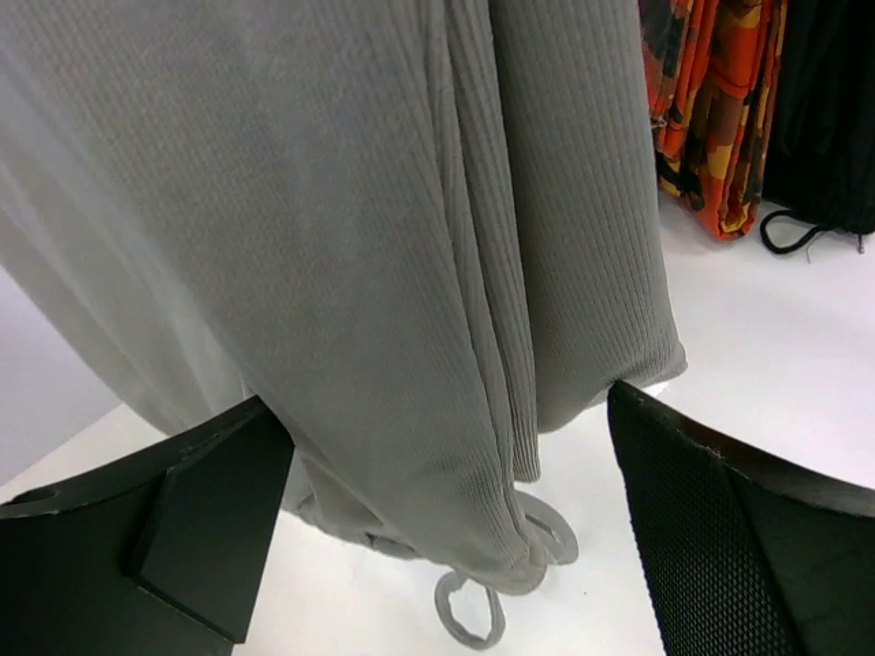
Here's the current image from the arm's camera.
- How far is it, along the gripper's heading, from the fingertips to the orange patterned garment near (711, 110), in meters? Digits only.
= 0.287
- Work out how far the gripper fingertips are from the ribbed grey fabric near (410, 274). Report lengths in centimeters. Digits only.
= 5.9
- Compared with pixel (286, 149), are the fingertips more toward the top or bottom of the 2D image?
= bottom
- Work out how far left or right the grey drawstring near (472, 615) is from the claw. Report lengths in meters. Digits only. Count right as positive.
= 0.016
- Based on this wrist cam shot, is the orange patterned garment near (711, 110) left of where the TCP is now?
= no
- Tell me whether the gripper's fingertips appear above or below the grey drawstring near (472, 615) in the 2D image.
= above
